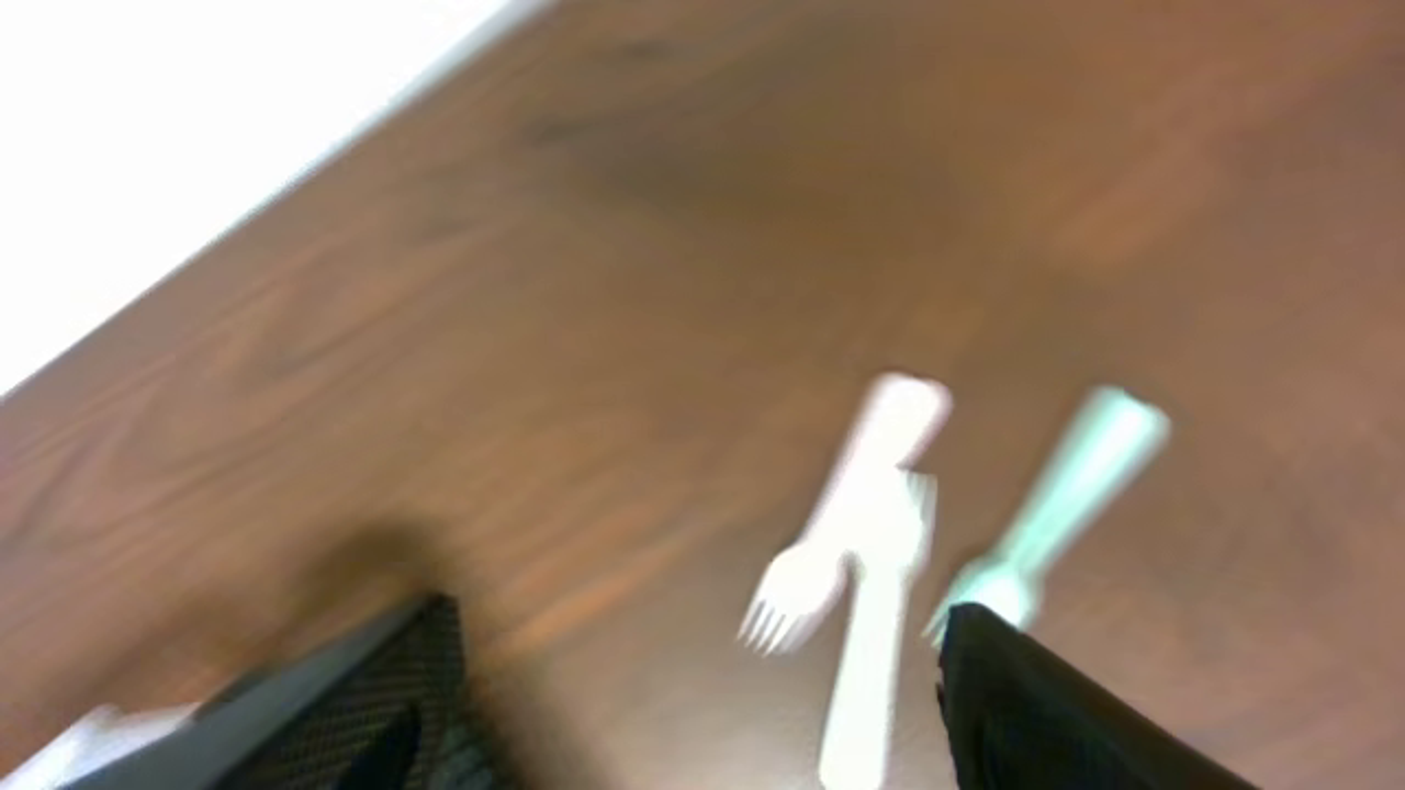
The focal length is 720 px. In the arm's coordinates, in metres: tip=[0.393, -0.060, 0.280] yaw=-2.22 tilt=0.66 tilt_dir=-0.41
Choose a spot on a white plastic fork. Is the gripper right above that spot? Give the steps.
White plastic fork: at (905, 409)
Spot straight below the gripper: (798, 573)
Offset right in the image: about 0.058 m
Offset up in the image: about 0.086 m
Image right, in the arm's axes = (cos(yaw), sin(yaw)) = (cos(-2.22), sin(-2.22)) = (-0.605, -0.797)
Image up, in the arm's axes = (-sin(yaw), cos(yaw)) = (0.797, -0.605)
Move = offset right * image right + offset up * image up = 0.058 * (-0.605, -0.797) + 0.086 * (0.797, -0.605) = (0.033, -0.098) m
Target = tip + move = (0.393, -0.060) + (0.033, -0.098) = (0.426, -0.158) m
Length of the move = sqrt(0.033^2 + (-0.098)^2) = 0.103 m
Lined up (within 0.02 m)? 0.103 >= 0.02, so no
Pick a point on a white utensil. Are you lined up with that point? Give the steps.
White utensil: at (894, 540)
Spot straight below the gripper: (798, 573)
Offset right in the image: about 0.050 m
Offset up in the image: about 0.017 m
Image right, in the arm's axes = (cos(yaw), sin(yaw)) = (cos(-2.22), sin(-2.22)) = (-0.605, -0.797)
Image up, in the arm's axes = (-sin(yaw), cos(yaw)) = (0.797, -0.605)
Move = offset right * image right + offset up * image up = 0.050 * (-0.605, -0.797) + 0.017 * (0.797, -0.605) = (-0.017, -0.050) m
Target = tip + move = (0.393, -0.060) + (-0.017, -0.050) = (0.376, -0.110) m
Length of the move = sqrt((-0.017)^2 + (-0.050)^2) = 0.053 m
Lined up (within 0.02 m)? 0.053 >= 0.02, so no
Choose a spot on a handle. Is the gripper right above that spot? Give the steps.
Handle: at (861, 705)
Spot straight below the gripper: (798, 573)
Offset right in the image: about 0.030 m
Offset up in the image: about -0.065 m
Image right, in the arm's axes = (cos(yaw), sin(yaw)) = (cos(-2.22), sin(-2.22)) = (-0.605, -0.797)
Image up, in the arm's axes = (-sin(yaw), cos(yaw)) = (0.797, -0.605)
Move = offset right * image right + offset up * image up = 0.030 * (-0.605, -0.797) + (-0.065) * (0.797, -0.605) = (-0.070, 0.015) m
Target = tip + move = (0.393, -0.060) + (-0.070, 0.015) = (0.323, -0.045) m
Length of the move = sqrt((-0.070)^2 + 0.015^2) = 0.072 m
Lined up (within 0.02 m)? 0.072 >= 0.02, so no
